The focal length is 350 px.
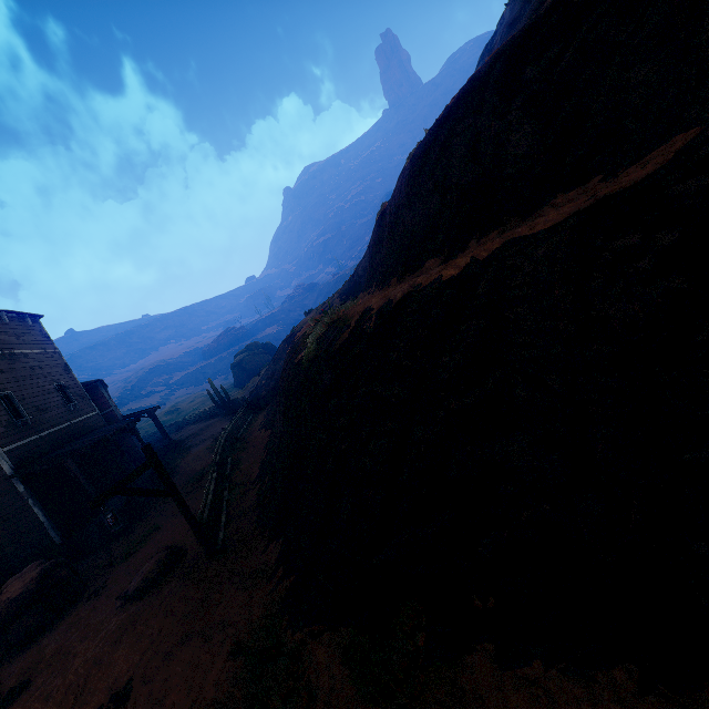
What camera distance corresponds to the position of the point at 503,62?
6.38 meters

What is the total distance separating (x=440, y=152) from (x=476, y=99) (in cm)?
107

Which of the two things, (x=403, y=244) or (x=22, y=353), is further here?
(x=22, y=353)

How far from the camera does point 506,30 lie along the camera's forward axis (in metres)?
23.2

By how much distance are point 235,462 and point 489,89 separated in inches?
581

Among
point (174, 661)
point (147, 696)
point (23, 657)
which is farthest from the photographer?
point (23, 657)

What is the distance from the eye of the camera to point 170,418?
5722 centimetres

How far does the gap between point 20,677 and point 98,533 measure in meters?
6.20

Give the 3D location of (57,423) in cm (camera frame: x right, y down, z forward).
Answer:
(-1386, 323, 1652)

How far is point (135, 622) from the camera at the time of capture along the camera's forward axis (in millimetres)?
7363

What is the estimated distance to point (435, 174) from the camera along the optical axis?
750 centimetres

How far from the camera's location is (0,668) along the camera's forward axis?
28.2ft

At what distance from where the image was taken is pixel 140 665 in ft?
19.9

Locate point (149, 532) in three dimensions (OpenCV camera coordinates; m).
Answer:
(-7.26, 6.28, 12.52)

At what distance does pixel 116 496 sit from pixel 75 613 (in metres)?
7.68

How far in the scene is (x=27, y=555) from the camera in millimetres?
13023

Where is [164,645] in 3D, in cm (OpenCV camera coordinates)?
(-333, 510, 621)

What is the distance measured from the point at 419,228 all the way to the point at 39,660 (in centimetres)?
1308

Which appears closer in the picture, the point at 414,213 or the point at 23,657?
the point at 414,213

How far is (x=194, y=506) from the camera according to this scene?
12.8 m

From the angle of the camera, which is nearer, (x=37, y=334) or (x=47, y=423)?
(x=47, y=423)

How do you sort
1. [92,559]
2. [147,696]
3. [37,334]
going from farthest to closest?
[37,334], [92,559], [147,696]

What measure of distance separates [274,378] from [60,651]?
2013 cm
